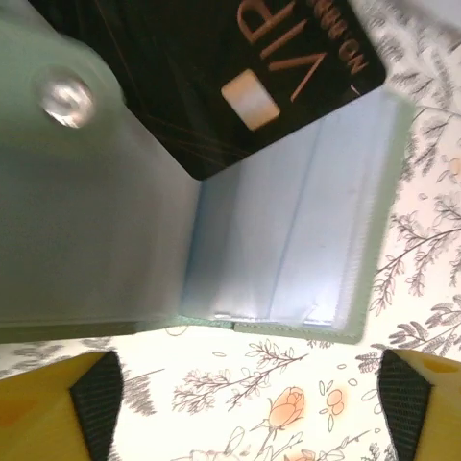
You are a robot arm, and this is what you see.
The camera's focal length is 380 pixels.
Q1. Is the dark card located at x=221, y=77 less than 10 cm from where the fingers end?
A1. yes

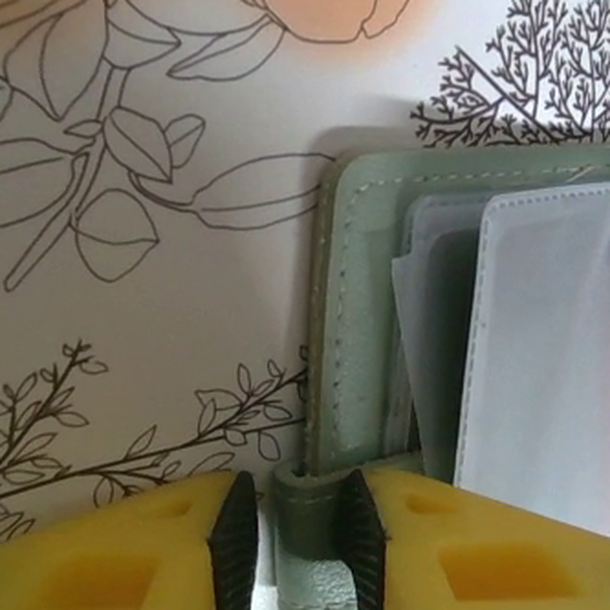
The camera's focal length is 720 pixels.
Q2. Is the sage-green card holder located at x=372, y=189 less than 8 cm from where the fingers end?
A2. yes

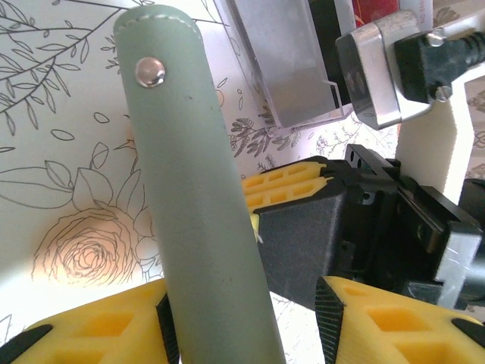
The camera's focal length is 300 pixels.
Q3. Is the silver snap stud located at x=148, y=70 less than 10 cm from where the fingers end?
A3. yes

